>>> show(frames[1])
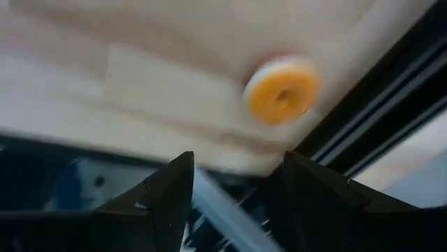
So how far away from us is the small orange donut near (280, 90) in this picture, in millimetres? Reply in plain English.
Estimated at 162 mm.
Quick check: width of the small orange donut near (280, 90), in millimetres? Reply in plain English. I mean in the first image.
It's about 55 mm across.
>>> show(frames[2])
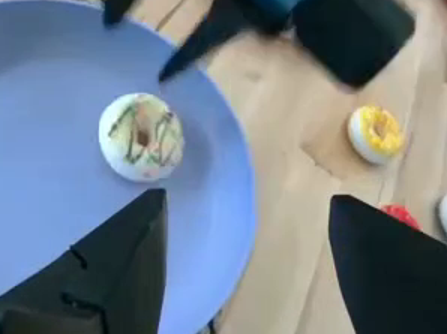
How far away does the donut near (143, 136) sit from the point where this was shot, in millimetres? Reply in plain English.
Depth: 268 mm.
